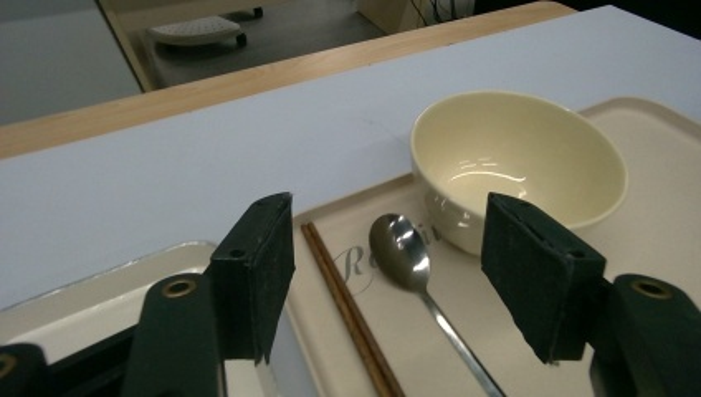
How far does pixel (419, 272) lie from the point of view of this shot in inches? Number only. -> 8.7
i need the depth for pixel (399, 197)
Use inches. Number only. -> 10.6
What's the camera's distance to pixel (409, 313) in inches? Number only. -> 8.3
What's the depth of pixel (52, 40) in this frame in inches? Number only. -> 41.5
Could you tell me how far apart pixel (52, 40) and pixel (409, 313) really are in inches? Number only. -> 53.5
